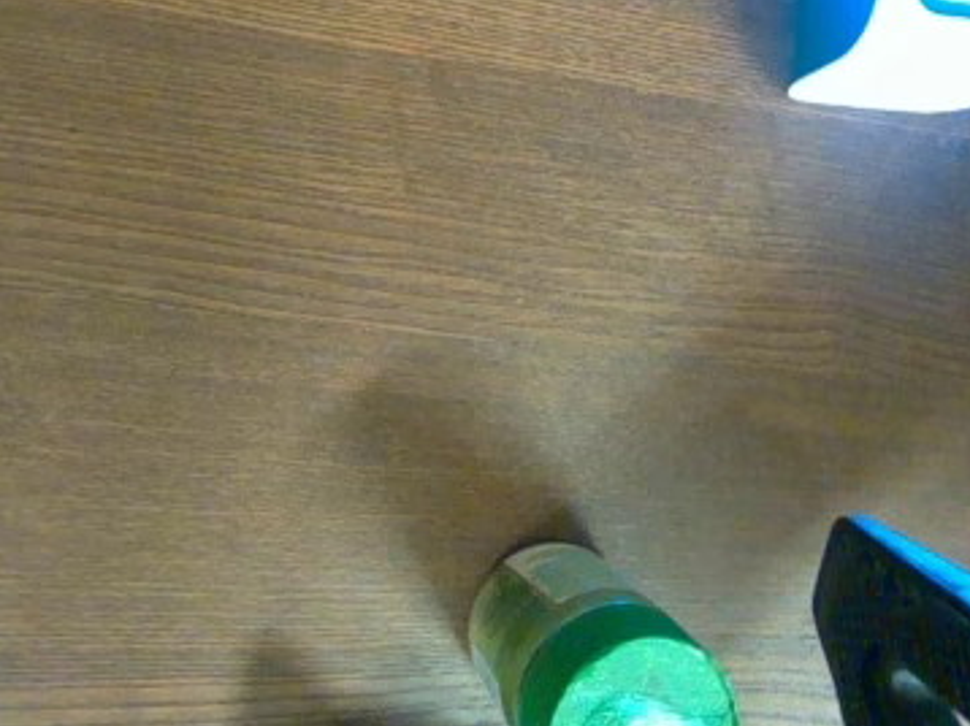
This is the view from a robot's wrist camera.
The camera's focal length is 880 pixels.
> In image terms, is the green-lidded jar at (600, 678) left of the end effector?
No
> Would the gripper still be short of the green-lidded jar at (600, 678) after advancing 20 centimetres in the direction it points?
No
